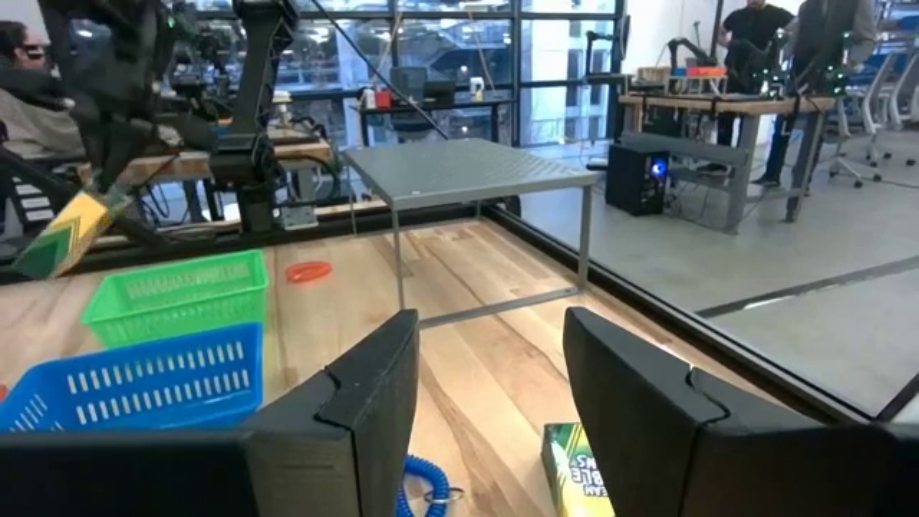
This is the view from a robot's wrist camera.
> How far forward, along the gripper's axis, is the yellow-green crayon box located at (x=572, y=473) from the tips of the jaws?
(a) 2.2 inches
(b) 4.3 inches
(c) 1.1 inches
(b)
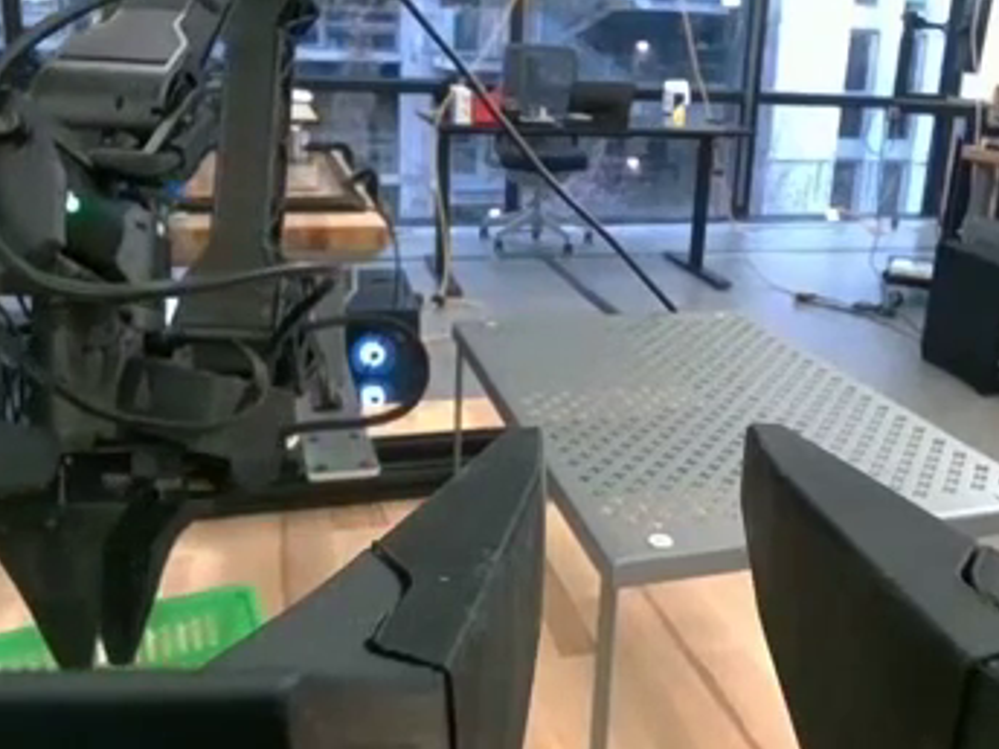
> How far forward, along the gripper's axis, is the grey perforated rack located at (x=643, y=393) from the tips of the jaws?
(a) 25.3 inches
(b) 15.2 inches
(b)
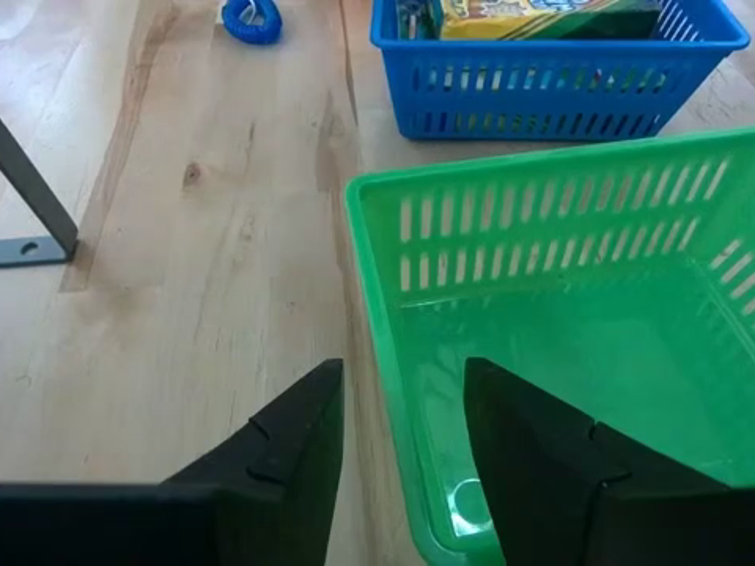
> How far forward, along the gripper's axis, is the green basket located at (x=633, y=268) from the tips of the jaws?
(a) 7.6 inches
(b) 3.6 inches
(b)
